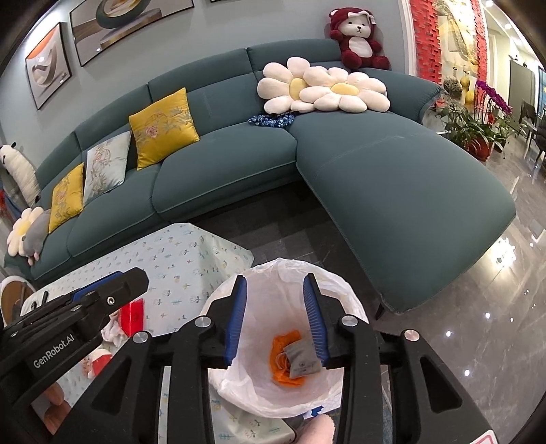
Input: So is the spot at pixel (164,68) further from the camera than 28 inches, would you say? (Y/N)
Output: Y.
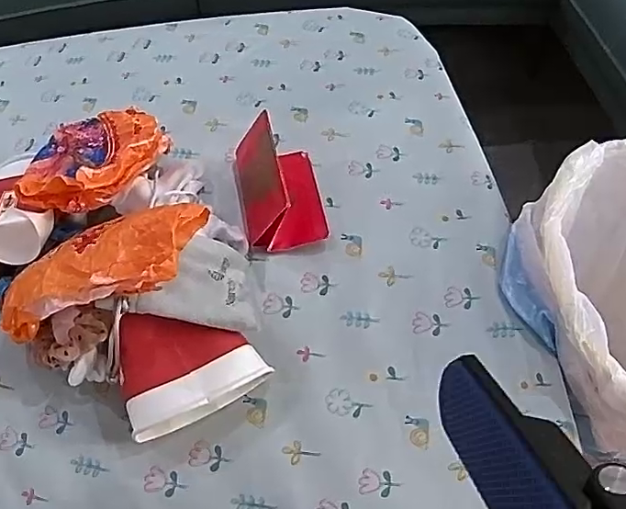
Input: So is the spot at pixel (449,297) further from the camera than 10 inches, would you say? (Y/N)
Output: Y.
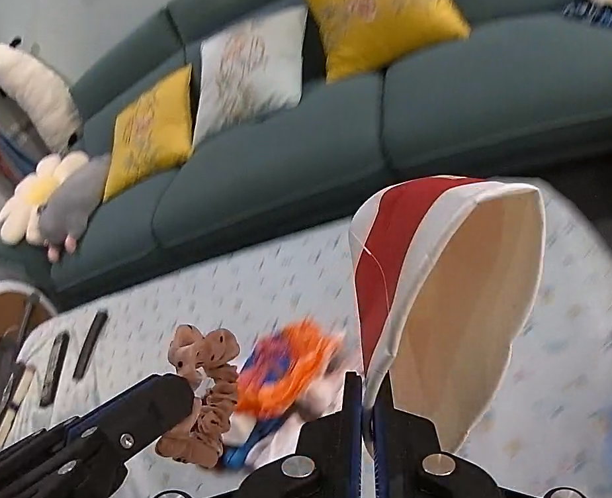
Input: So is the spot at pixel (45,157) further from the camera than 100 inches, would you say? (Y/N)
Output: N.
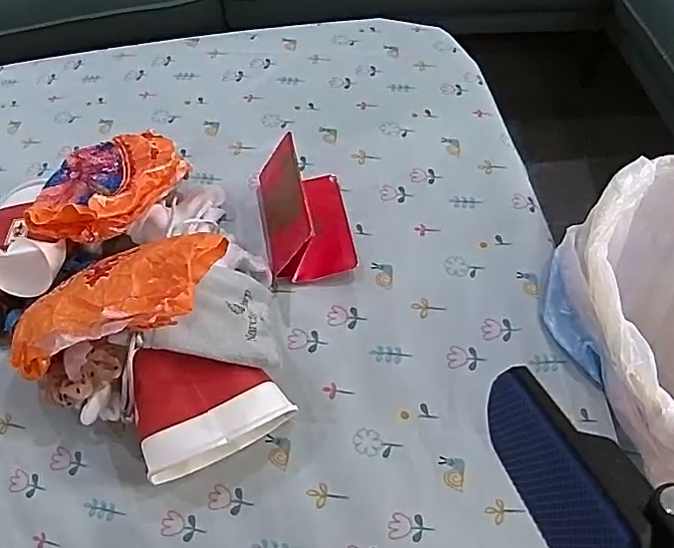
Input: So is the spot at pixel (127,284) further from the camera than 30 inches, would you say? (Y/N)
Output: N.
